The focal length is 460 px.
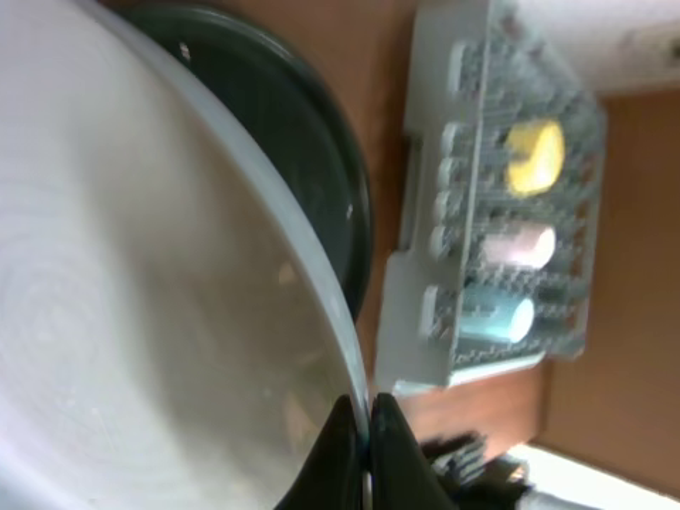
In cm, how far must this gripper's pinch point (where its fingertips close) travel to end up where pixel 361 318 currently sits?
45.3

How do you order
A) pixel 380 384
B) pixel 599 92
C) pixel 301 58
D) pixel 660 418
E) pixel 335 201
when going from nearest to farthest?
pixel 301 58 < pixel 335 201 < pixel 380 384 < pixel 660 418 < pixel 599 92

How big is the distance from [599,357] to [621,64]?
1.903 feet

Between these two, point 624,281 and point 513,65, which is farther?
point 624,281

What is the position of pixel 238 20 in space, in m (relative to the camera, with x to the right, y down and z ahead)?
(-0.083, -0.193, 0.384)

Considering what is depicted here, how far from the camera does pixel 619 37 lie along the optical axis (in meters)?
0.764

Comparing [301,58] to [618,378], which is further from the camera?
[618,378]

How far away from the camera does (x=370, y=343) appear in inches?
22.04

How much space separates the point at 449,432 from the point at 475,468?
0.223 feet

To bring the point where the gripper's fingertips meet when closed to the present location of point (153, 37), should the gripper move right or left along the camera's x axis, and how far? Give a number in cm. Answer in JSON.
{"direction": "left", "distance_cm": 14.1}

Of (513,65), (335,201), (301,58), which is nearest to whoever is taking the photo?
(301,58)

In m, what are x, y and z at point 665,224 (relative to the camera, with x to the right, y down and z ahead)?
(0.616, -0.058, 0.825)

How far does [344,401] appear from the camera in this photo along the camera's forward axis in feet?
0.291

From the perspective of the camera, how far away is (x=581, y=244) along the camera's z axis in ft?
2.867

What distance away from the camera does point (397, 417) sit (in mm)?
82

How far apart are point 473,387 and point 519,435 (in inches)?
10.53

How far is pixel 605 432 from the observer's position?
903 mm

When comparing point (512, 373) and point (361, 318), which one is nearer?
point (361, 318)

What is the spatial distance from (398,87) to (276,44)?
20.3 centimetres

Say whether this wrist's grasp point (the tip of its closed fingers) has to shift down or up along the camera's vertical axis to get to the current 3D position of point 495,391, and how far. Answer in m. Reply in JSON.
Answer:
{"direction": "down", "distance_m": 0.219}

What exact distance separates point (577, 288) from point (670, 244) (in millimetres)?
186

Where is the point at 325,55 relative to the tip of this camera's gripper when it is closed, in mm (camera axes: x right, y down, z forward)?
(-21, -240, 382)

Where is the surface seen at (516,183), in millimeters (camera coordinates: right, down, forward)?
(264, -107, 672)

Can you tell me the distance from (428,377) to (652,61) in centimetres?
75.1

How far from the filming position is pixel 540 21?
76.7cm

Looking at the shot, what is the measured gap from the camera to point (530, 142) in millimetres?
645

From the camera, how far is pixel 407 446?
0.071 m
